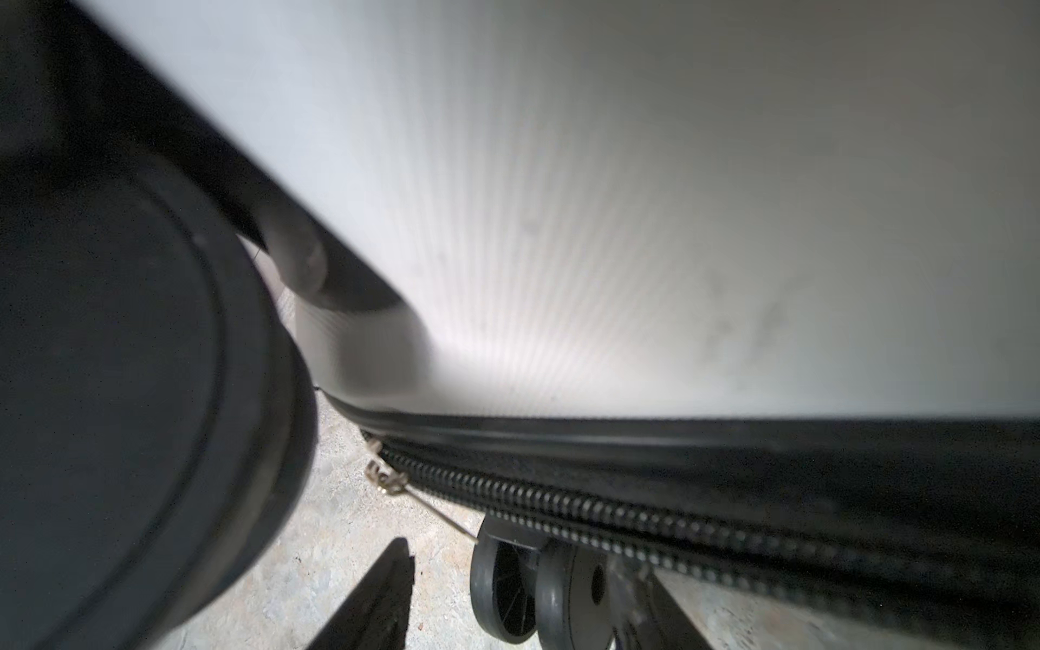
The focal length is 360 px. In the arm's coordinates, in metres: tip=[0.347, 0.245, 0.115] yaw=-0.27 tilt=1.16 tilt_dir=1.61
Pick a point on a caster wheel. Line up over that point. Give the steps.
Caster wheel: at (572, 608)
Going straight down, the gripper lands at: (570, 570)
Offset right in the picture ≈ -0.003 m
Offset up in the picture ≈ -0.009 m
Picture right, in the arm's axes = (cos(yaw), sin(yaw)) = (cos(-0.27), sin(-0.27)) = (0.964, -0.267)
Picture up, in the arm's axes = (-sin(yaw), cos(yaw)) = (0.267, 0.964)
Move = offset right × picture right + offset up × picture up = -0.003 × (0.964, -0.267) + (-0.009) × (0.267, 0.964) = (-0.005, -0.008) m
Goal = tip + move = (0.347, 0.245) + (-0.005, -0.008) = (0.342, 0.237) m
Length of the move = √((-0.005)² + (-0.008)²) = 0.009 m
Lined up to begin with (within 0.02 m)? 0.009 < 0.02, so yes
